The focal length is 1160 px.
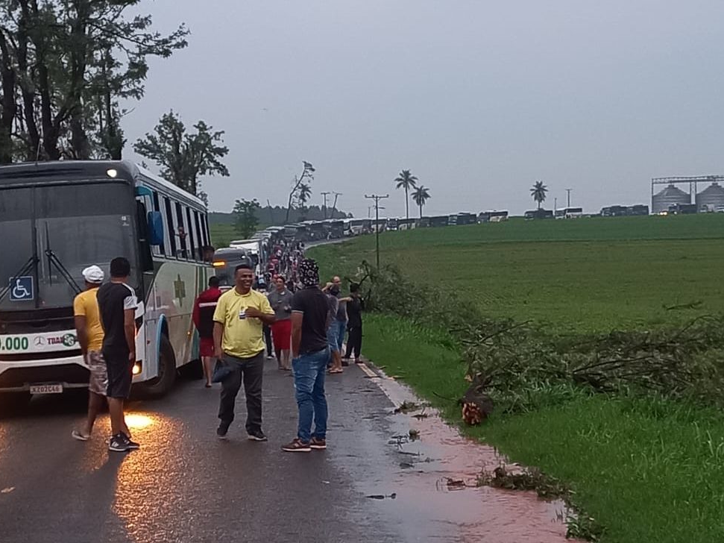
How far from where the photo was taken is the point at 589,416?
1183cm

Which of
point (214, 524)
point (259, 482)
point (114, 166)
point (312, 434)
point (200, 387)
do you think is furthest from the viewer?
point (200, 387)

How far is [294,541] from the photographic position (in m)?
7.57

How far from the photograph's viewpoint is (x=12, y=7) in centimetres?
3204

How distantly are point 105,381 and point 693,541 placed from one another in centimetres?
674

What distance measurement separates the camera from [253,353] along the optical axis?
11.8 m

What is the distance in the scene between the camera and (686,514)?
7528 millimetres

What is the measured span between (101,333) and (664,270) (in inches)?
1817

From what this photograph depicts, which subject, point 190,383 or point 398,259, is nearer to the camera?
point 190,383

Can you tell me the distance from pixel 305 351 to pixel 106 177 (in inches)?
191

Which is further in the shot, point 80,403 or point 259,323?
point 80,403

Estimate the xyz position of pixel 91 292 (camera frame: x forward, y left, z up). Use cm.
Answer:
(1208, 281, -22)

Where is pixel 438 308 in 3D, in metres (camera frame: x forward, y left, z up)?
(31.71, -2.10, -1.01)

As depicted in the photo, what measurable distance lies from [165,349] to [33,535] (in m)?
8.42

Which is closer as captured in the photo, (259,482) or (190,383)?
(259,482)

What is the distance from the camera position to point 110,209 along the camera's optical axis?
14627 millimetres

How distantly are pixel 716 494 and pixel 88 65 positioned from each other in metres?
30.3

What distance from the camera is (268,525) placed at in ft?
26.3

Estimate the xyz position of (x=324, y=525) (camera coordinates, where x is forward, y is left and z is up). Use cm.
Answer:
(800, 26, -175)

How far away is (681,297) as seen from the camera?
39247mm

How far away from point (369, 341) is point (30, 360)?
13.5 meters

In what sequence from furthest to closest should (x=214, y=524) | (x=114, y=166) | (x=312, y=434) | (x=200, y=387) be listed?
(x=200, y=387), (x=114, y=166), (x=312, y=434), (x=214, y=524)

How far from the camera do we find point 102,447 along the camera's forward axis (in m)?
11.7
